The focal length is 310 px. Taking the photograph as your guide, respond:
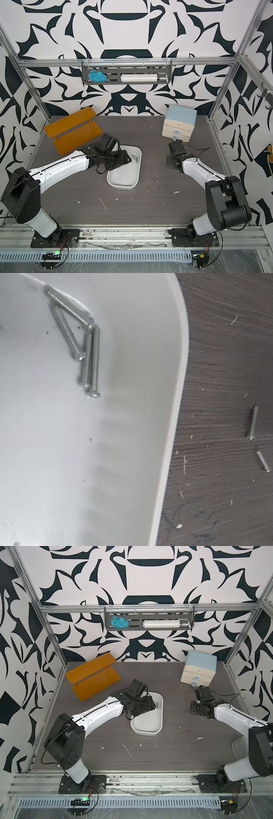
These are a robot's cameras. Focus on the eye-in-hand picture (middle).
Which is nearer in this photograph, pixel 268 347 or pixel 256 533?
pixel 268 347

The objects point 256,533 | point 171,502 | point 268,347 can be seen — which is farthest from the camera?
point 256,533

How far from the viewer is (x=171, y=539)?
0.931 feet

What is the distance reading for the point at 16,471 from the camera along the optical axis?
17.9 centimetres

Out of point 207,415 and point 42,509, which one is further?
point 207,415

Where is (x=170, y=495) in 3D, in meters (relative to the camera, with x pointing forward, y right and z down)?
(0.278, 0.030, 0.074)

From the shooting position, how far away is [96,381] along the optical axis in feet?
0.686

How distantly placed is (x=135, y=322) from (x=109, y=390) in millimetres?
45

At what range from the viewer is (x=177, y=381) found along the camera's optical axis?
0.176 meters

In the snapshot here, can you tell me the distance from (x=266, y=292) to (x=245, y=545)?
26.1 cm

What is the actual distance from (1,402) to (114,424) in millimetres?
74

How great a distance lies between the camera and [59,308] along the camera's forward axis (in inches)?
7.50

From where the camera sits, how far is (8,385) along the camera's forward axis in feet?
0.572

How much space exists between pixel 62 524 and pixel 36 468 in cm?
4.5

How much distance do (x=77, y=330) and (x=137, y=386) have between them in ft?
0.168

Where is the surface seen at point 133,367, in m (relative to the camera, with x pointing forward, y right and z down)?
(0.200, -0.003, -0.023)

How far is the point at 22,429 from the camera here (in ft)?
0.593

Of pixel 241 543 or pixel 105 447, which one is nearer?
pixel 105 447

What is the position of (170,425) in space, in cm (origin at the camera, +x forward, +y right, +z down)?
(17.6, 1.8, 0.9)

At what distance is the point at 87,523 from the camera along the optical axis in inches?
8.23

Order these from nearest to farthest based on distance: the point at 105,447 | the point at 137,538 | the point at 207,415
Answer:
the point at 137,538
the point at 105,447
the point at 207,415

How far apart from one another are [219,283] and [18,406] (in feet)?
0.679
